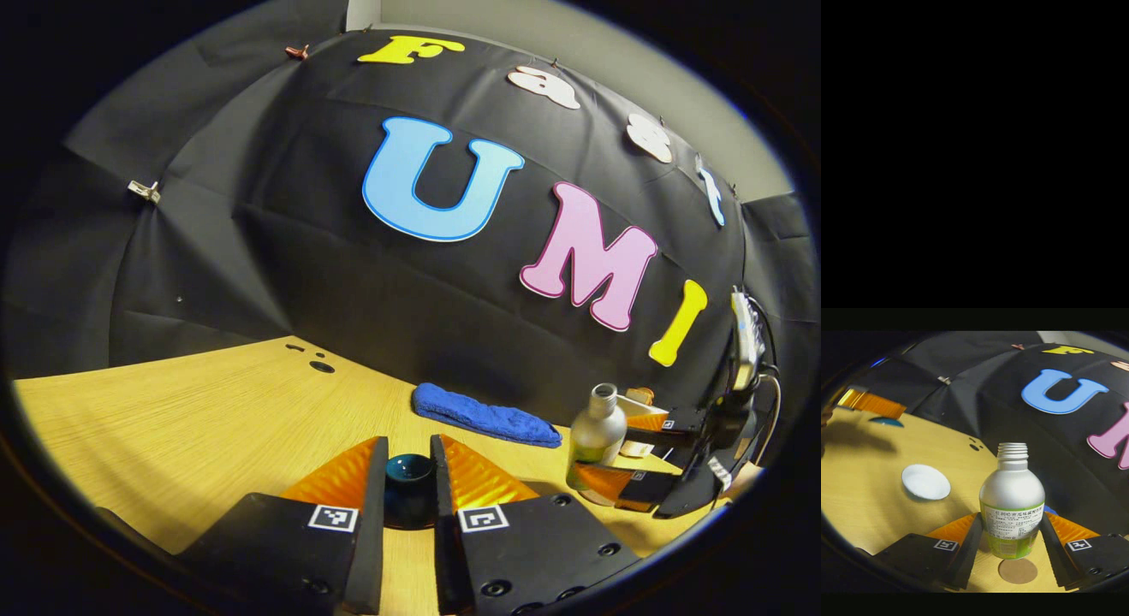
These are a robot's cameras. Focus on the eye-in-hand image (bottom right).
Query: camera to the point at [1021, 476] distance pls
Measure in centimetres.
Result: ~10.9 centimetres.
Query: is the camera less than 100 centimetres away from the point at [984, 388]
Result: Yes.
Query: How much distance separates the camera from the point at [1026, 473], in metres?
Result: ~0.112 metres.
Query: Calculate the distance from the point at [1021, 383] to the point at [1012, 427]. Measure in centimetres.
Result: ~27.2 centimetres.
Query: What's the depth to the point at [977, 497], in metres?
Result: ~0.295 metres.
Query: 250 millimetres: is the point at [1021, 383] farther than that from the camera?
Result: Yes.
